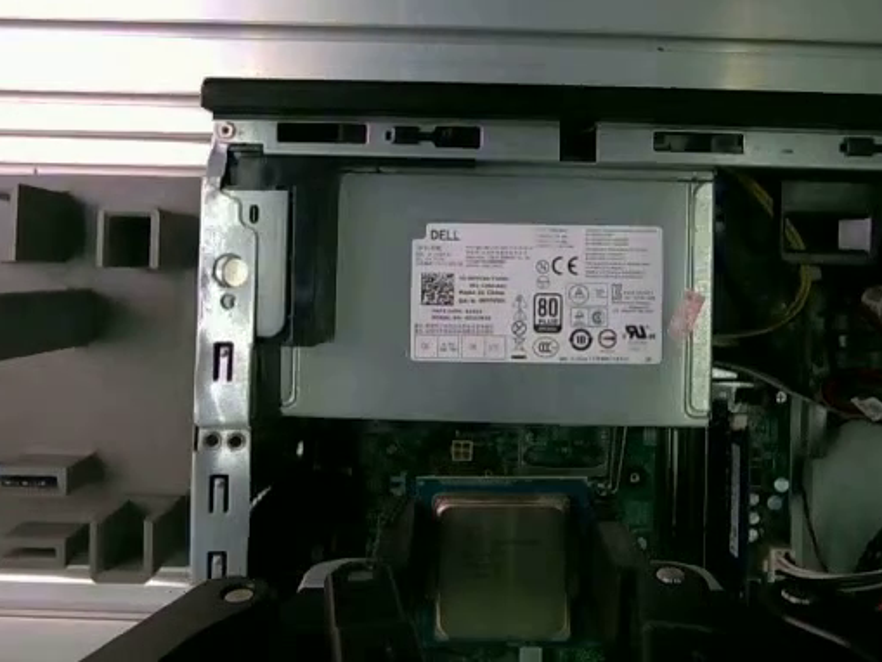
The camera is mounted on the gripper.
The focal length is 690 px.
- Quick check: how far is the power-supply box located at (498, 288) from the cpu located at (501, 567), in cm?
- Approximately 8.6 centimeters.
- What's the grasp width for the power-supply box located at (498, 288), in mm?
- Approximately 77 millimeters.
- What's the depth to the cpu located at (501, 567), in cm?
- Approximately 14.7 centimeters.
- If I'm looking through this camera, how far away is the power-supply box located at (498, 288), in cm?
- Approximately 21.2 centimeters.
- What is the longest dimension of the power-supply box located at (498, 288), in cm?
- Approximately 11.4 centimeters.
